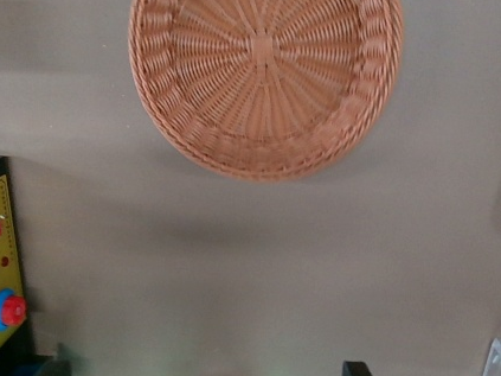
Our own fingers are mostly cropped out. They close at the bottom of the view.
left or right from the gripper to the basket @ x=267, y=31 - right
gripper advance to level with the basket @ x=267, y=31 - 40 cm
